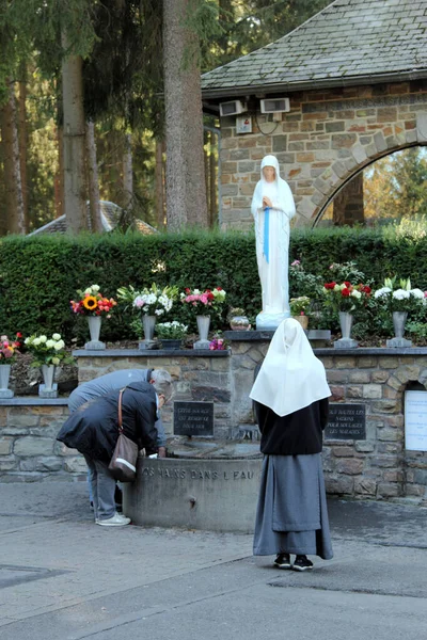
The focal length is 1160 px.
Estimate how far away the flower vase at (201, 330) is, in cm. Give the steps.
Opposite edges: (202, 315), (201, 349)
True span ≈ 39.0 cm
Apparent span = sqrt((202 - 201)^2 + (349 - 315)^2) = 34 px
Distance from the camera = focal length * true span / apparent span = 1160 * 39.0 / 34 = 1330.6 cm
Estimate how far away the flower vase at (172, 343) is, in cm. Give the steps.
Opposite edges: (160, 344), (182, 344)
True span ≈ 25.0 cm
Apparent span = 182 - 160 = 22 px
Distance from the camera = focal length * true span / apparent span = 1160 * 25.0 / 22 = 1318.2 cm
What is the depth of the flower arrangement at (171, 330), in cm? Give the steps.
Opposite edges: (155, 329), (187, 330)
True span ≈ 36.5 cm
Apparent span = sqrt((187 - 155)^2 + (330 - 329)^2) = 32 px
Distance from the camera = focal length * true span / apparent span = 1160 * 36.5 / 32 = 1323.1 cm
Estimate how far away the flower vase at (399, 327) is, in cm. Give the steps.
Opposite edges: (399, 311), (399, 347)
True span ≈ 38.2 cm
Apparent span = 347 - 311 = 36 px
Distance from the camera = focal length * true span / apparent span = 1160 * 38.2 / 36 = 1230.9 cm
